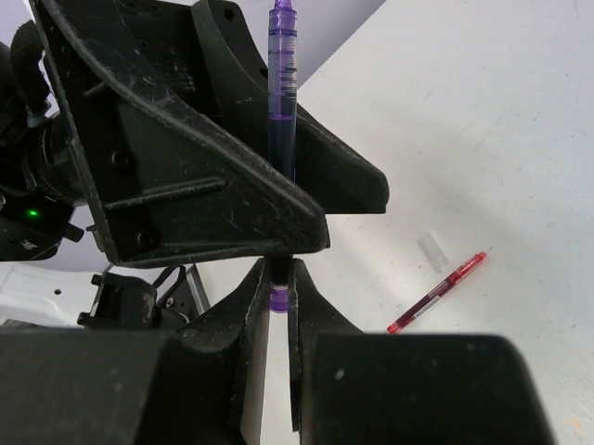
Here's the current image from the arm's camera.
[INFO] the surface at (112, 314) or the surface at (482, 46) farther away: The surface at (482, 46)
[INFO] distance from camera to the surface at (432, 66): 19.7 inches
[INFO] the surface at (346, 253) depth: 16.9 inches
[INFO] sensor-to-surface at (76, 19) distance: 4.3 inches
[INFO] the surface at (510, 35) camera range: 17.6 inches
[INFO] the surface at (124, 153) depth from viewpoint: 5.0 inches
